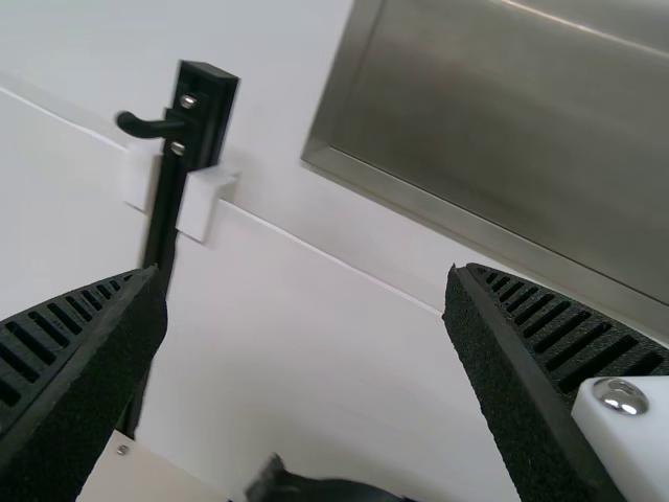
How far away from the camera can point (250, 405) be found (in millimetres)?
481

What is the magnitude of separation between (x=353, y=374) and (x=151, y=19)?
492 mm

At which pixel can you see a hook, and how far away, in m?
(152,126), 0.326 m

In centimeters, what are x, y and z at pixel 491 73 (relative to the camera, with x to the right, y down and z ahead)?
(16.2, -18.3, 42.2)

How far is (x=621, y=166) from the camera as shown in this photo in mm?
422

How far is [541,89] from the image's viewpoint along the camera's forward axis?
41.5 cm

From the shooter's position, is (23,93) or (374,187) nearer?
(374,187)

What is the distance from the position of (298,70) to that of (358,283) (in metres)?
0.269

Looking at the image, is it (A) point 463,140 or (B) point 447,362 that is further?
(A) point 463,140

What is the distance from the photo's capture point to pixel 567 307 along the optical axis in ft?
0.282

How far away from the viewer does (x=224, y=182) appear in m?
0.392

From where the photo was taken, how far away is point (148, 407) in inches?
21.28

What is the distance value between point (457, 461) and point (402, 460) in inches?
2.26

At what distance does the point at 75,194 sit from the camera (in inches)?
17.47

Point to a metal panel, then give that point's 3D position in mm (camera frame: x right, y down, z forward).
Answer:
[501,137], at (180, -122, 443)

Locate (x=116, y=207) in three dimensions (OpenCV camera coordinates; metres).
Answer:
(-0.232, -0.046, 0.433)

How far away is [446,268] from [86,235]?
431 millimetres

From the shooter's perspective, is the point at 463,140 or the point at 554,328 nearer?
the point at 554,328

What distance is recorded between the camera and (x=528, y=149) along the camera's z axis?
17.31 inches
